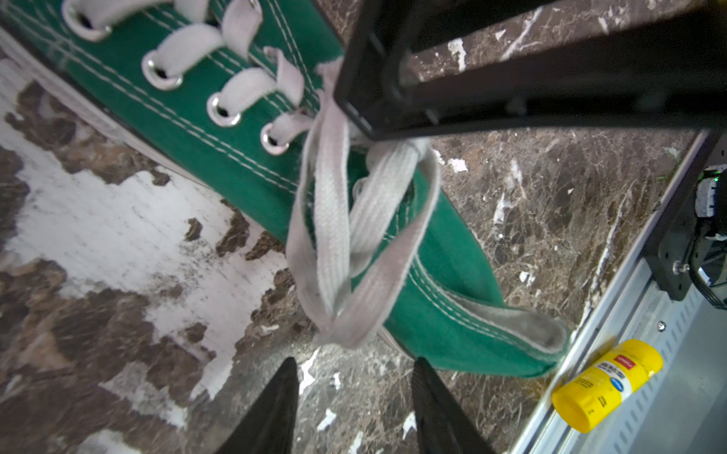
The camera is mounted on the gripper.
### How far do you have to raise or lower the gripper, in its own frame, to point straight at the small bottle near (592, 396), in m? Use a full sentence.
For the arm to point straight at the small bottle near (592, 396), its up/down shift in the gripper's own frame is 0.098 meters down.

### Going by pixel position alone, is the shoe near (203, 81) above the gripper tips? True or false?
True.

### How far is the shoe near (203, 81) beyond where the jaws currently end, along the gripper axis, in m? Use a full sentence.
In the pointing direction, the distance still to close between the jaws and the shoe near (203, 81) is 0.026 meters.

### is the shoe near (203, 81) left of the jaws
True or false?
True.

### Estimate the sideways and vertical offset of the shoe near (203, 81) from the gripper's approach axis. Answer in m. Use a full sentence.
Aligning the claw with the shoe near (203, 81) in the gripper's own frame takes 0.044 meters left and 0.090 meters up.

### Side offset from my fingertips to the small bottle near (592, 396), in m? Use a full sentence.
The side-to-side move that centers the gripper on the small bottle near (592, 396) is 0.175 meters right.

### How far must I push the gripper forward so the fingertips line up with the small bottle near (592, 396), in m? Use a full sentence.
For the fingertips to be even with the small bottle near (592, 396), the arm must advance 0.050 meters.

